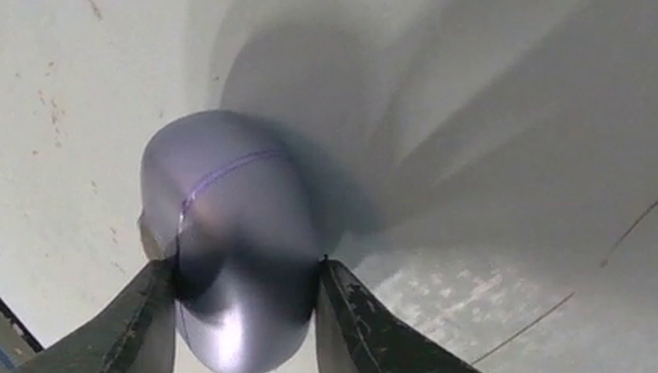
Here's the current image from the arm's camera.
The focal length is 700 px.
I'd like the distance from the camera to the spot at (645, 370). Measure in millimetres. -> 123
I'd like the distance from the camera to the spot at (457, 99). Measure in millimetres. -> 116
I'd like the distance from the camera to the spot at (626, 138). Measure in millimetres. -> 103
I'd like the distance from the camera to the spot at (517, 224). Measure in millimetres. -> 123
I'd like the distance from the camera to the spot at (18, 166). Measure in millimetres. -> 244
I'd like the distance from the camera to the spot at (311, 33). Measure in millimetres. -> 128
